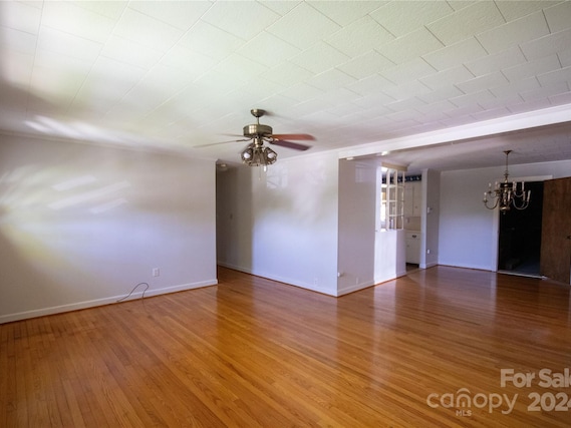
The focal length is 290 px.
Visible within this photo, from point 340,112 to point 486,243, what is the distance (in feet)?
19.6

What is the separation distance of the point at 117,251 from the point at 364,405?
3.97m

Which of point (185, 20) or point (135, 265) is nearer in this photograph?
point (185, 20)

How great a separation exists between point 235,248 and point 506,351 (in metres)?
5.24

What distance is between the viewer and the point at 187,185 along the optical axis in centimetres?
512

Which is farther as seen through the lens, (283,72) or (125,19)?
(283,72)

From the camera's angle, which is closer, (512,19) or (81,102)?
(512,19)

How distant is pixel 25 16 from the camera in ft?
4.66

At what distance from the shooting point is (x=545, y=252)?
6.01 m

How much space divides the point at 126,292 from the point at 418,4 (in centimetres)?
493

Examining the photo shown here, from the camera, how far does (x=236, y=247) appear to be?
683cm

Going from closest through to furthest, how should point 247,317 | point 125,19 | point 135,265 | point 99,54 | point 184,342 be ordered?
point 125,19, point 99,54, point 184,342, point 247,317, point 135,265

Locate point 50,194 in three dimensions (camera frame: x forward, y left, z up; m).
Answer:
(3.83, 3.14, 0.25)

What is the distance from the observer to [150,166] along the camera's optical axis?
185 inches

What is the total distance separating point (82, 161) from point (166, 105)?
7.69 feet

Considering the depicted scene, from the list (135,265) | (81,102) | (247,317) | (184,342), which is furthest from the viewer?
(135,265)

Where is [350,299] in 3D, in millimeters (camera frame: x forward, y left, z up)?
(4627, -1040, -1363)

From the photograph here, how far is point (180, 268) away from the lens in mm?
5061

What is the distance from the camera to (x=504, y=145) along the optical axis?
4331 mm

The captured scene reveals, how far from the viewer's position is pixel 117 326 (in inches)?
139

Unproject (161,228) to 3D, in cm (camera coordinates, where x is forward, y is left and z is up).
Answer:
(481, 208, -24)

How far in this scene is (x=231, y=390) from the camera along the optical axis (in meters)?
2.29

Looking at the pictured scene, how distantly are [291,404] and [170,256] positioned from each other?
353 centimetres
